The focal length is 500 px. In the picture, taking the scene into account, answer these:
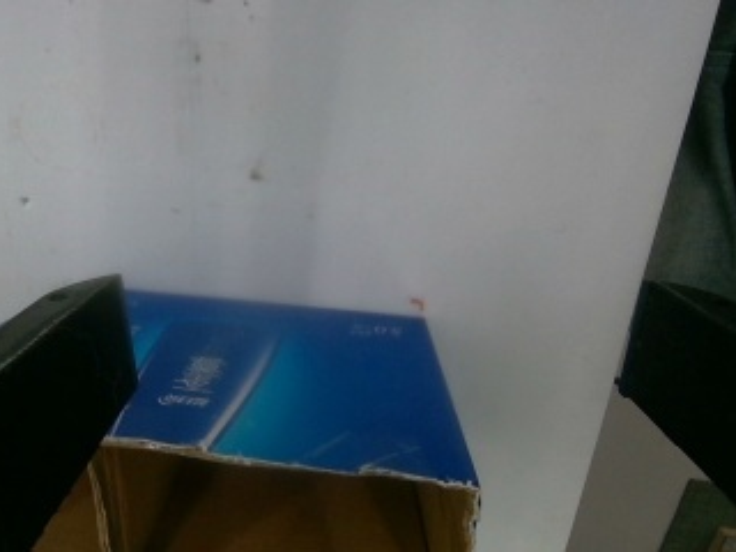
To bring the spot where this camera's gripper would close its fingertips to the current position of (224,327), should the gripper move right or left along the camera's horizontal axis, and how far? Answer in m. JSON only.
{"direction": "left", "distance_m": 0.086}

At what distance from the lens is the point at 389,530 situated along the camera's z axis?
0.29 metres

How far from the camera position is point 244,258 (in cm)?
32.8

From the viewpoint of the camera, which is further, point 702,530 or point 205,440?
point 702,530

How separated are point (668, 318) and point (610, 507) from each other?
1.34 metres

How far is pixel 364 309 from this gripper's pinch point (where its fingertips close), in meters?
0.23

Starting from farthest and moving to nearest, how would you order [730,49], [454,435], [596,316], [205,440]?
[730,49]
[596,316]
[454,435]
[205,440]

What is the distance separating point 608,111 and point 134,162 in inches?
11.49

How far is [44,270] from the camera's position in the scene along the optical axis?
0.33m

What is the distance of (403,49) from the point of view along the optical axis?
0.960 feet

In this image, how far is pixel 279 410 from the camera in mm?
216

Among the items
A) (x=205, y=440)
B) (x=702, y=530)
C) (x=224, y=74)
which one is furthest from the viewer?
(x=702, y=530)

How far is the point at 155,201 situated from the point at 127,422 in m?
0.17

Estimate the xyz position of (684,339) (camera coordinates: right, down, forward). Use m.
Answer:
(0.051, 0.010, 0.084)

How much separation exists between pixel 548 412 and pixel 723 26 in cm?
31.9

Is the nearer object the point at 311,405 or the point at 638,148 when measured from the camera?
the point at 311,405

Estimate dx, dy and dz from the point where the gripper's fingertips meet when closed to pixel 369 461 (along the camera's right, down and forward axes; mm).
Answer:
(0, 64, 79)

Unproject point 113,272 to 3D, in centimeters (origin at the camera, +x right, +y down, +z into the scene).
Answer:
(-17.4, -0.2, 32.7)

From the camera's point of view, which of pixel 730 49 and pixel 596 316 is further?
pixel 730 49

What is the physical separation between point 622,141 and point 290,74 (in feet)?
0.67

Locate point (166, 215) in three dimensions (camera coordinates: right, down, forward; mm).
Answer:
(-132, -40, 317)

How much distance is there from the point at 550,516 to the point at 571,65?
329 millimetres

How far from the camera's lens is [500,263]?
336mm

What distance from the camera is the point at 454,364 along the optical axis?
35.8cm

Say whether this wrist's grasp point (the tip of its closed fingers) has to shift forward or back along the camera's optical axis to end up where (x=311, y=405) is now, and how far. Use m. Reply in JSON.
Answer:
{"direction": "forward", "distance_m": 0.110}

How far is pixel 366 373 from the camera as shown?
0.851 feet

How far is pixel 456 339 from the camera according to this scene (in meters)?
0.35
